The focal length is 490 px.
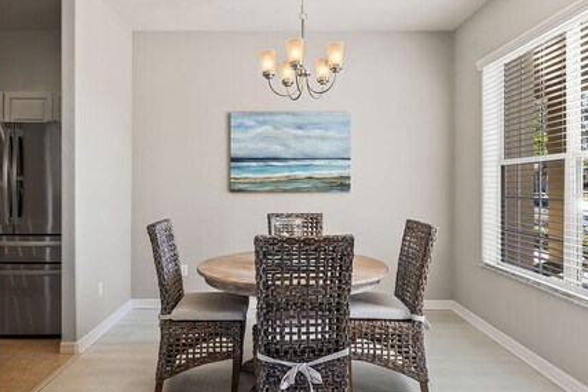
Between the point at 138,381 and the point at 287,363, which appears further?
the point at 138,381

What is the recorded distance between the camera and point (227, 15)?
167 inches

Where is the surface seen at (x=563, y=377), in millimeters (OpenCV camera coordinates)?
(1578, 1064, 2937)

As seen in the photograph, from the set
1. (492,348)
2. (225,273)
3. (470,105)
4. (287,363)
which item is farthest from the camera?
(470,105)

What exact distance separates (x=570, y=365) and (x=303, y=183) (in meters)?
2.62

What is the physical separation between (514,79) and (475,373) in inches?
84.0

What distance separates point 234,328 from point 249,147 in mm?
2320

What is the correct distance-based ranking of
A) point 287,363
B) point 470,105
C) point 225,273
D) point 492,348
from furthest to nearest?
1. point 470,105
2. point 492,348
3. point 225,273
4. point 287,363

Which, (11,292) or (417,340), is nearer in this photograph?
(417,340)

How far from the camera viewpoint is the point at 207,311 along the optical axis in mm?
2738

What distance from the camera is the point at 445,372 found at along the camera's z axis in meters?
3.17

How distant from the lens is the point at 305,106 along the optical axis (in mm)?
4738

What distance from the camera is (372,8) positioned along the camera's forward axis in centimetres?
415

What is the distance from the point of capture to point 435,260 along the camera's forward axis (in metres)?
4.85

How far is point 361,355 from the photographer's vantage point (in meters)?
2.77

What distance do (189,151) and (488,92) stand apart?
2.75 m

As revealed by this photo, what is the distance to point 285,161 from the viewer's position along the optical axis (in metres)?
4.73

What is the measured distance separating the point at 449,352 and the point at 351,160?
1.99 m

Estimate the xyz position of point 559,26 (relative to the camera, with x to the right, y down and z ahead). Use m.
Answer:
(1.61, -1.03, 2.99)

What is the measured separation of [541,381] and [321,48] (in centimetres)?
334

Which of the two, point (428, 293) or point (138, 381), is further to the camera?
point (428, 293)

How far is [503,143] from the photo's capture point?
12.7 feet

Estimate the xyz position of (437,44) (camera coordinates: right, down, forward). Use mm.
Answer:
(1400, -1489, 4796)
